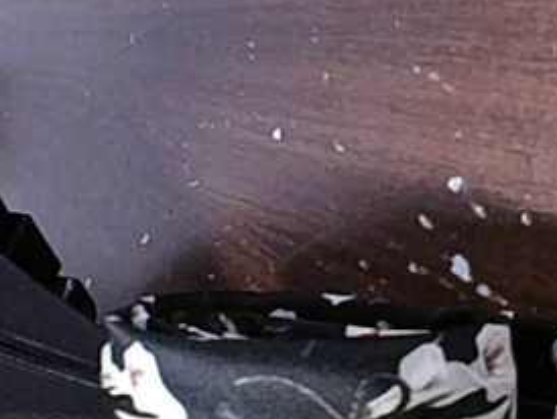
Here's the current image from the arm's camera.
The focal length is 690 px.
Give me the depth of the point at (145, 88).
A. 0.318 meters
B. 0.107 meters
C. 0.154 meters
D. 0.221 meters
D
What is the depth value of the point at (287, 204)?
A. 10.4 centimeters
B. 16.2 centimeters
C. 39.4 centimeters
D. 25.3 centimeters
B
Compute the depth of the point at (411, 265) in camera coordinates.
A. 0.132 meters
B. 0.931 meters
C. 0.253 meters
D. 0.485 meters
A
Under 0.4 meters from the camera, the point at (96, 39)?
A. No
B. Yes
B
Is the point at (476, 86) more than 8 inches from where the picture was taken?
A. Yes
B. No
B
